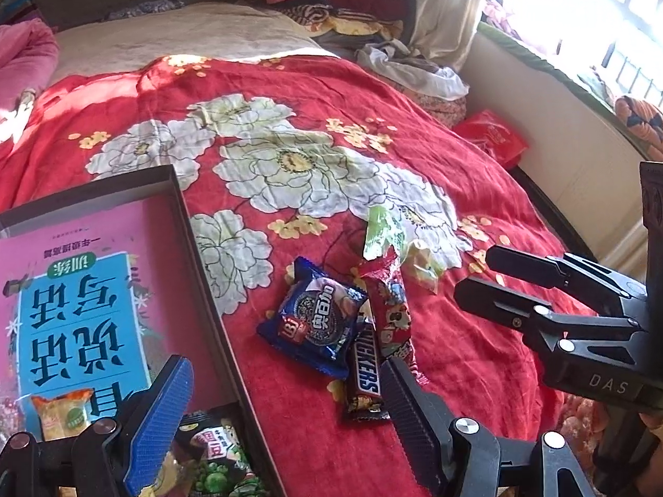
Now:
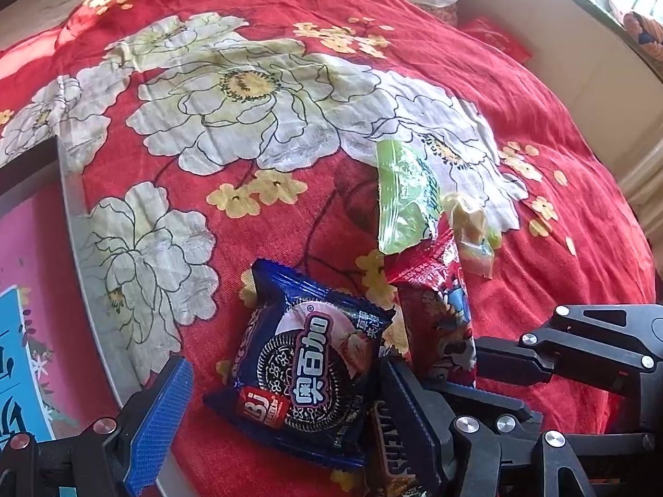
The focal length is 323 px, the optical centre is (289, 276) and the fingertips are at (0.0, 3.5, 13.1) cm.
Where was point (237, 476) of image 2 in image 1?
[269, 379]
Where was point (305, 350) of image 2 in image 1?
[320, 301]
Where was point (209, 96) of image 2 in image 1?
[269, 165]
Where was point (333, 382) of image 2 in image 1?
[334, 319]
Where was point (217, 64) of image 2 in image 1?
[274, 143]
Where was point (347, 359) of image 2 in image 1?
[342, 308]
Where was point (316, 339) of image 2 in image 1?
[326, 296]
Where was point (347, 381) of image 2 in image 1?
[341, 320]
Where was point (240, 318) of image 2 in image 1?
[283, 289]
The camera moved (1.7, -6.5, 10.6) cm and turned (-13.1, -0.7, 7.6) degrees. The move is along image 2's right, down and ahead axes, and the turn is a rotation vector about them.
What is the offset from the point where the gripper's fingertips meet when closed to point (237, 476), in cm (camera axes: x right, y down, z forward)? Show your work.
Match in image 1: (269, 379)
Lens distortion: too large to triangulate
Depth ≈ 11.9 cm
Right of the camera ≈ -2.3 cm
Down from the camera ≈ 8.7 cm
Offset = (right, down, depth) − fingertips = (-2.3, 8.7, 11.9) − (0.0, 3.5, 13.1) = (-2.3, 5.2, -1.2) cm
Between the fingers? no
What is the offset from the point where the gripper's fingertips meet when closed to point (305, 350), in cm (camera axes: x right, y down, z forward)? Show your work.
Match in image 1: (320, 301)
Lens distortion: small
Without the rotation = (320, 301) rotated by (13.1, 0.7, -7.6) degrees = (322, 222)
Disparity in y = 222 − 350 = -128 px
Pixels from centre = 222 − 276 = -54 px
Depth = (focal length × move down − pixels from centre × move ahead) ÷ disparity = (323 × (-6.5) − (-54) × 10.6) ÷ (-128) = (-2099.5 − (-572.4)) ÷ (-128) = -1527.1 ÷ (-128) = 11.9 cm
Right of the camera = (x − centre x) × depth ÷ focal length = (305 − 289) × 11.9 ÷ 323 = 0.6 cm
Down from the camera = (y − centre y) × depth ÷ focal length = (350 − 276) × 11.9 ÷ 323 = 2.7 cm
Offset = (right, down, depth) − fingertips = (0.6, 2.7, 11.9) − (0.0, 3.5, 13.1) = (0.6, -0.8, -1.2) cm
Between the fingers? yes
